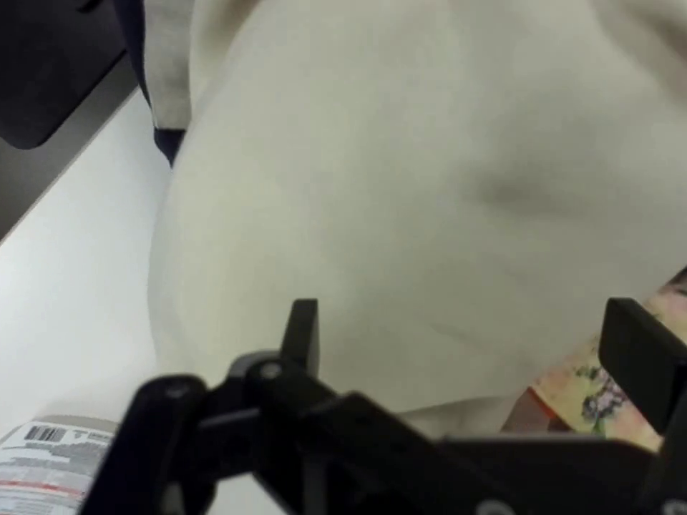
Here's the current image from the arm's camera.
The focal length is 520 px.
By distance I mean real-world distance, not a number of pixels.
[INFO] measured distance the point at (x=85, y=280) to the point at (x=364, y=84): 39.8 centimeters.
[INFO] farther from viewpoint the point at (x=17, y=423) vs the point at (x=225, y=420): The point at (x=17, y=423).
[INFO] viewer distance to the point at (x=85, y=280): 49.9 centimeters.
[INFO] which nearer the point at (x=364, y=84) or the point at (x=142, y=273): The point at (x=364, y=84).
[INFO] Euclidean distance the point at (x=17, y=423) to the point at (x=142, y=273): 21.1 centimeters.
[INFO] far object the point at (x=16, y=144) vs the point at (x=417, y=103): The point at (x=16, y=144).
